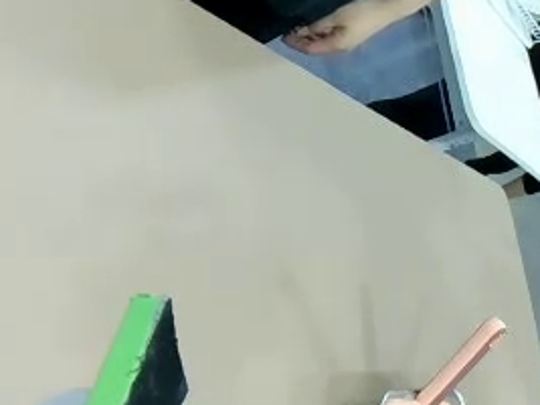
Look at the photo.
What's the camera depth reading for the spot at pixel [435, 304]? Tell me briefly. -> About 88.3 cm.
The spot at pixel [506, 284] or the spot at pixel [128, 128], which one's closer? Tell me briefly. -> The spot at pixel [128, 128], I think.
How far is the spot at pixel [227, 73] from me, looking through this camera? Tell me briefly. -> The depth is 66.2 cm.
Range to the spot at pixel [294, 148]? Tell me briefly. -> The depth is 72.1 cm.
